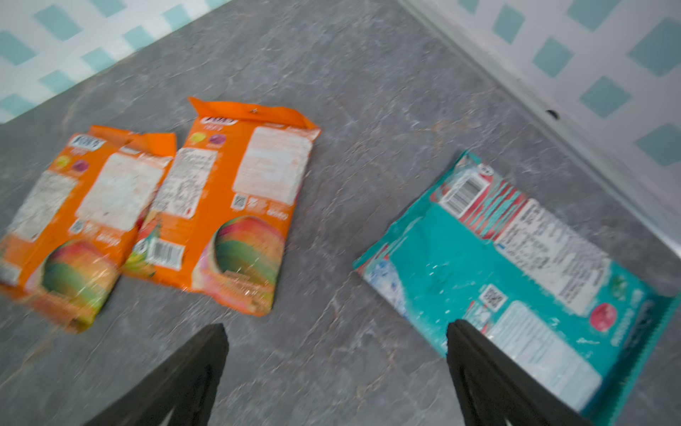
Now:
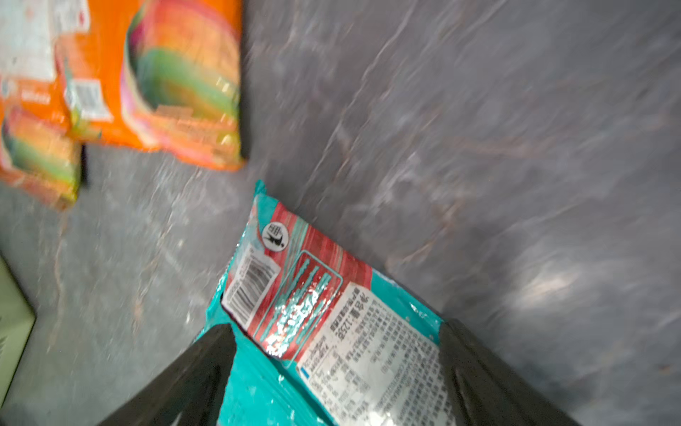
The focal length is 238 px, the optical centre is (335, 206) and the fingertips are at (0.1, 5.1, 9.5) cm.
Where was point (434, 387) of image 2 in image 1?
out of view
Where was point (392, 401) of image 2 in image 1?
out of view
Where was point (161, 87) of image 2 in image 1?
[233, 261]
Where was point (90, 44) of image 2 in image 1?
[188, 225]
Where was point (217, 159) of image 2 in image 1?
[251, 307]
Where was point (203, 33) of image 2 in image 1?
[271, 241]
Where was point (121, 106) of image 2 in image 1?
[196, 264]
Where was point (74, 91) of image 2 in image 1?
[151, 244]
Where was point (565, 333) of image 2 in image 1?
out of view
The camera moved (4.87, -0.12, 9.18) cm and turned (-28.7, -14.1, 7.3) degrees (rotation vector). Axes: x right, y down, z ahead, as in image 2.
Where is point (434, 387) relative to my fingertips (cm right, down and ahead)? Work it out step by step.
Same point in image 1: out of view, so can't triangulate
Depth by eye ~ 8.9 cm
Right of the camera ~ 3.7 cm
Down from the camera ~ 6.3 cm
Offset = (right, down, depth) - fingertips = (3.7, 6.3, 8.9) - (0.1, 5.1, 9.5) = (3.6, 1.2, -0.6) cm
Between the fingers? maybe
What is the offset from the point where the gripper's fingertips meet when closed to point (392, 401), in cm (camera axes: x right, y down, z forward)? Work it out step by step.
Same point in image 1: out of view, so can't triangulate
Depth by eye ~ 8.8 cm
Right of the camera ~ 2.1 cm
Down from the camera ~ 6.7 cm
Offset = (right, down, depth) - fingertips = (2.1, 6.7, 8.8) - (0.1, 5.1, 9.5) = (2.0, 1.6, -0.7) cm
Between the fingers? maybe
